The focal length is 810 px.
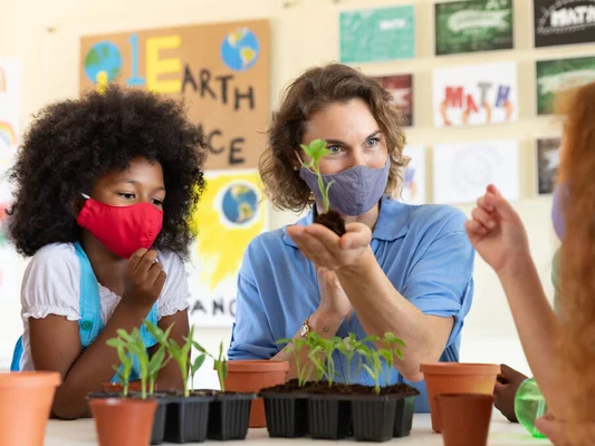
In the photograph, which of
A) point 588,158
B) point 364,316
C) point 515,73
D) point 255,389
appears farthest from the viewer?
point 515,73

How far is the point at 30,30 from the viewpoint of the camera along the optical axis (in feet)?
11.6

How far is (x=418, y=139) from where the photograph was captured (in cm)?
293

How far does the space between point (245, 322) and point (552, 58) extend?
5.14 ft

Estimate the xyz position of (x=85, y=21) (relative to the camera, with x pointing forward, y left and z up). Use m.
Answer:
(3.46, 0.90, 0.86)

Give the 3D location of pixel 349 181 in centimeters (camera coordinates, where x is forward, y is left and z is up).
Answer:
(170, -11, 9)

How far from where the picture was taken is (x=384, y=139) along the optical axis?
5.96 ft

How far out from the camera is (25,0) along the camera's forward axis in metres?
3.58

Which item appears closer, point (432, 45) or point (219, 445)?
point (219, 445)

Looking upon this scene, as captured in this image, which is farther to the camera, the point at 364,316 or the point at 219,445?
the point at 364,316

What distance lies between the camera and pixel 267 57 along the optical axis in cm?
317

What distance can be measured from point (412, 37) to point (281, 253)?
4.47ft

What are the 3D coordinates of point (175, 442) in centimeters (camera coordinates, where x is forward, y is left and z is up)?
(101, 15, -27)

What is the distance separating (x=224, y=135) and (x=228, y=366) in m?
2.10

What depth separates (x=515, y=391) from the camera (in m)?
1.26

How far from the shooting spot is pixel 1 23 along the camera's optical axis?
3.59m

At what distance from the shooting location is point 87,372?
4.99 ft

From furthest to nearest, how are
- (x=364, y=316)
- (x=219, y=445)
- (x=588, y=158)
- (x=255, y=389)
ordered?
1. (x=364, y=316)
2. (x=255, y=389)
3. (x=219, y=445)
4. (x=588, y=158)

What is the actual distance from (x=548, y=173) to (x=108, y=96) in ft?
5.04

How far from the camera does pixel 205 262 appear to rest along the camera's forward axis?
3.20 m

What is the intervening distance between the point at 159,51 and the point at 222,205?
71 centimetres

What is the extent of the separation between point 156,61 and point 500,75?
1.39 m
